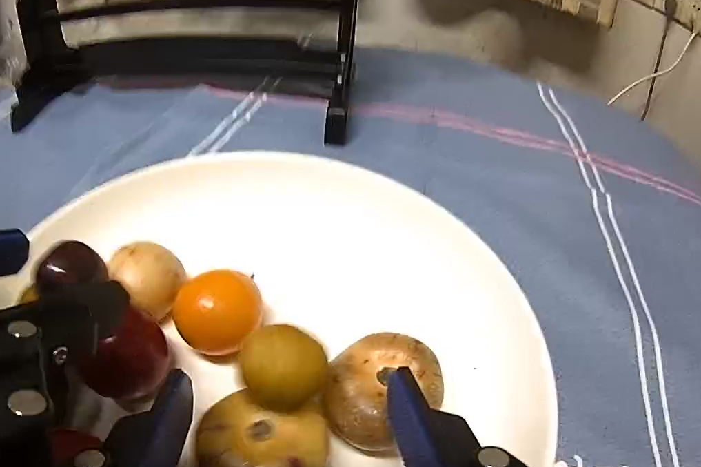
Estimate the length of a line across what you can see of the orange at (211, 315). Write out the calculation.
True size ≈ 3.6 cm
Edge pixels: (187, 343), (246, 276)
Size in pixels = √((246 − 187)² + (343 − 276)²) = 89 px
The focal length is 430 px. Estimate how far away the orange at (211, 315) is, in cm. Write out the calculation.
Depth = focal length × true size ÷ size in pixels = 430 × 3.6 ÷ 89 = 17.4 cm
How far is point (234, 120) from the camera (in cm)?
35.2
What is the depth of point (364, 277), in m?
0.206
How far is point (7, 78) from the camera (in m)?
1.004
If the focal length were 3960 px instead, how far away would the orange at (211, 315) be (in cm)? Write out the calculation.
Depth = focal length × true size ÷ size in pixels = 3960 × 3.6 ÷ 89 = 160.2 cm
